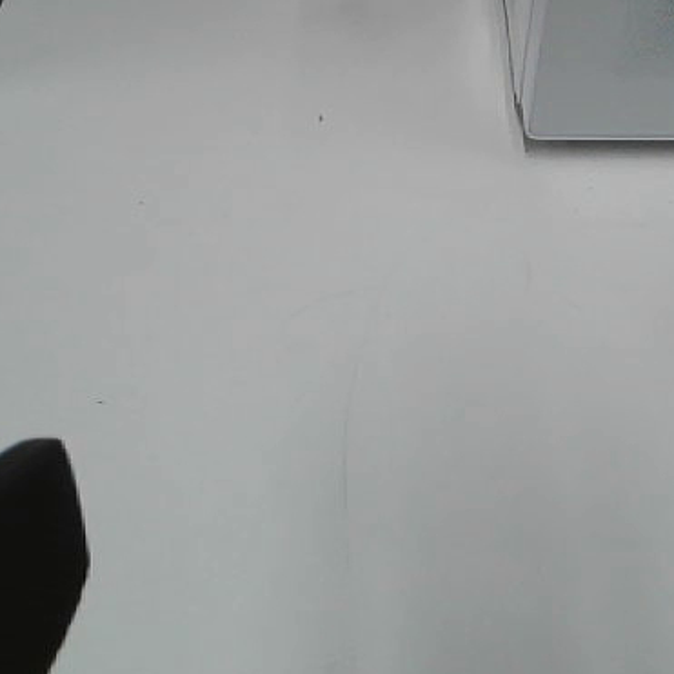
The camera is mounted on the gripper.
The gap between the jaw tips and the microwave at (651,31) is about 16.6 inches.
